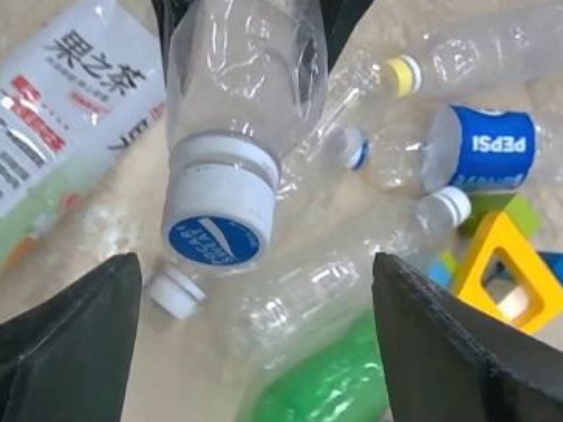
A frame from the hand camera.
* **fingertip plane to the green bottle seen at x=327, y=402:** 62 millimeters
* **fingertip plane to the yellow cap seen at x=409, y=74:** 274 millimeters
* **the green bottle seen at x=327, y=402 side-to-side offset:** 42 millimeters to the right
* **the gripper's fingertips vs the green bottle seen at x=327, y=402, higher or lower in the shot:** higher
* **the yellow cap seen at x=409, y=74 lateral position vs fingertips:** 110 millimeters to the right
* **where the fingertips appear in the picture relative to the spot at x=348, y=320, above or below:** above
